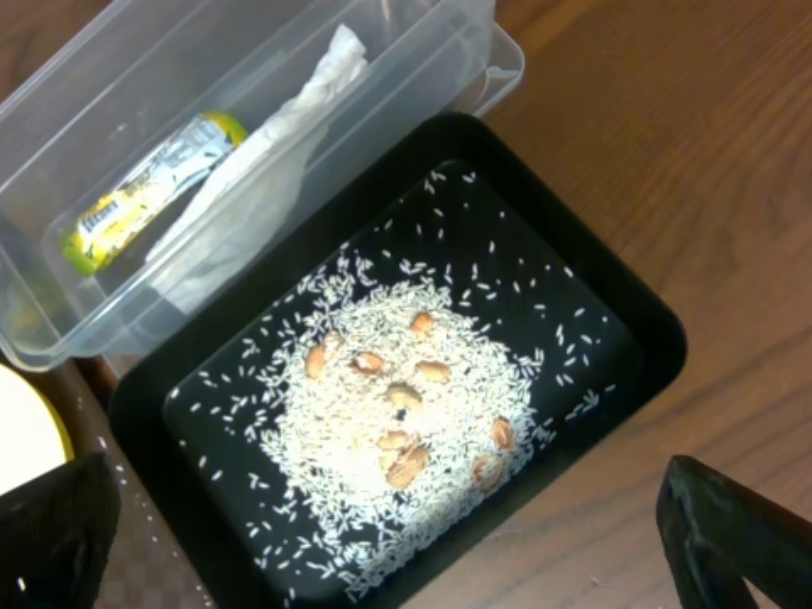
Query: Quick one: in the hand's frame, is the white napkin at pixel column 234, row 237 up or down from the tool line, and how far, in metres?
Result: It's 0.023 m down in the gripper's frame.
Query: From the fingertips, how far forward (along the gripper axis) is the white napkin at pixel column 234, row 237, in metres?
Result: Still 0.220 m.
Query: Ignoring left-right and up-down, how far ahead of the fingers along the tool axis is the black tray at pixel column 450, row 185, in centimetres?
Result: 26.4 cm in the pointing direction.
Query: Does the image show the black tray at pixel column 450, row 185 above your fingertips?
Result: Yes.
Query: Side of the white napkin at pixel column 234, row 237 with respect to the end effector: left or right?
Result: Left!
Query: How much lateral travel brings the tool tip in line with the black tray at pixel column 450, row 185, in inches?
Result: Looks like 1.6 in to the right.
